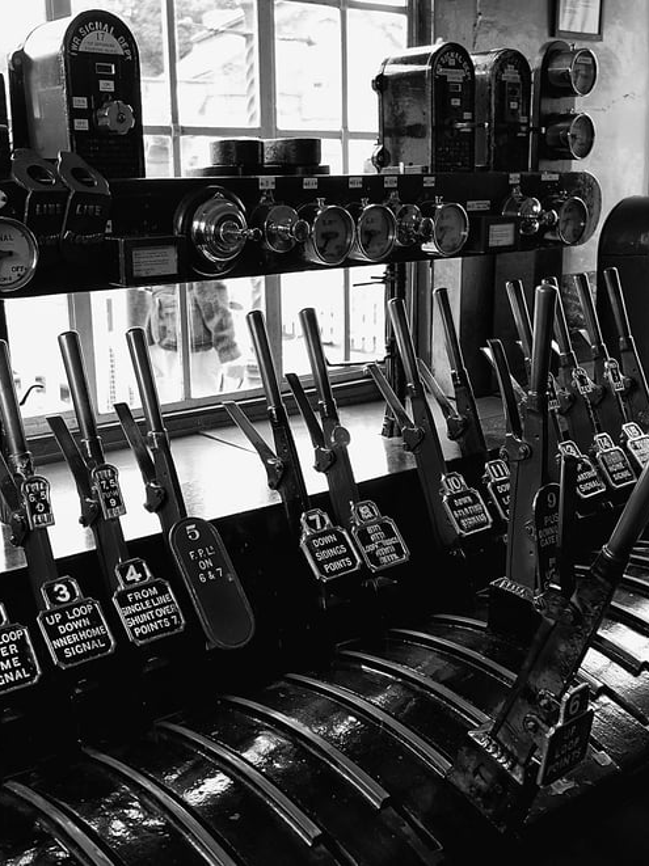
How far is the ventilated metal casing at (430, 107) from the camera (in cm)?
285.2
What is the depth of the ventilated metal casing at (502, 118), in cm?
299.0
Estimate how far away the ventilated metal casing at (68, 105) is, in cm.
208.8
